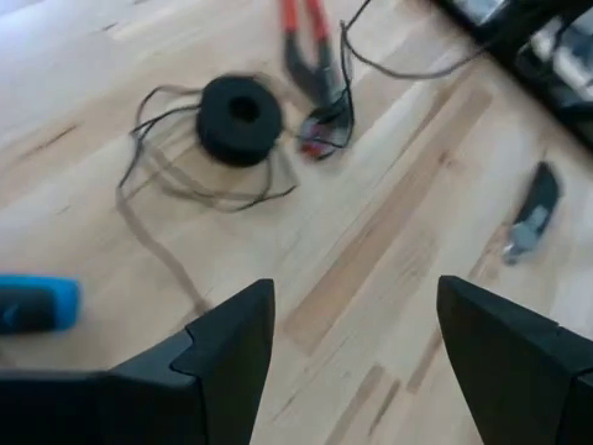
Relative to my fingertips, how far to the side is the red pliers at column 315, row 82? Measure in cm. Reply in plain English.
I need to move sideways to line up with the red pliers at column 315, row 82, and the move is 1.1 centimeters to the left.
Relative to my fingertips, how far to the side is the small round black reel at column 240, row 118? Measure in cm. Reply in plain English.
I need to move sideways to line up with the small round black reel at column 240, row 118, and the move is 7.2 centimeters to the left.
Up-down offset from the TCP line to the red pliers at column 315, row 82, per the wrist camera? Measure in cm. Reply in plain English.
Viewed through the wrist-mounted camera, the red pliers at column 315, row 82 are displaced vertically from the gripper's boresight by 5.4 centimeters up.
